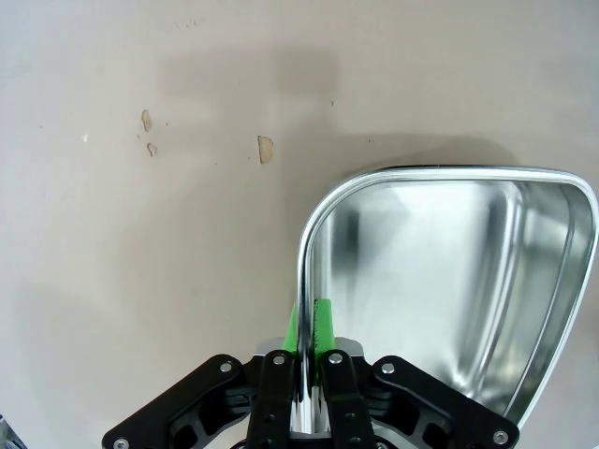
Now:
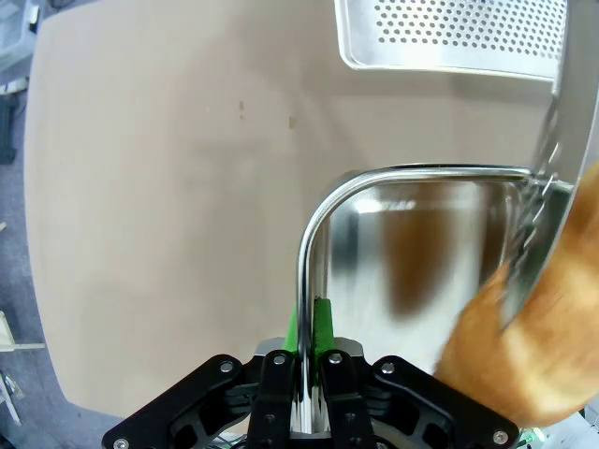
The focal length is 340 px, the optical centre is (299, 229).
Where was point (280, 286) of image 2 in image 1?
hidden
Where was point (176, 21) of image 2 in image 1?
out of view
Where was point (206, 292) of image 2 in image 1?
hidden
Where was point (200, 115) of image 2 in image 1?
[74, 154]
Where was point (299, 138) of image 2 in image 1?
[284, 190]
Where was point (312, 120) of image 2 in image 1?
[313, 142]
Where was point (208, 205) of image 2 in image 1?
[128, 321]
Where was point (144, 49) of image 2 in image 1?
out of view
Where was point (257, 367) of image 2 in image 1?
on the gripper
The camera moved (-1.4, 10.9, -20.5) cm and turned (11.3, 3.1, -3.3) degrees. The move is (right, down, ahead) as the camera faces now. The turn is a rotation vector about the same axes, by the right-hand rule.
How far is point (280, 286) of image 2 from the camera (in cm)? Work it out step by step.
Same point in image 1: hidden, so can't triangulate
Depth by eye ≈ 37.8 cm
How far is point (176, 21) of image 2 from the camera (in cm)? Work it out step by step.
Same point in image 1: out of view, so can't triangulate
Depth by eye ≈ 33.1 cm
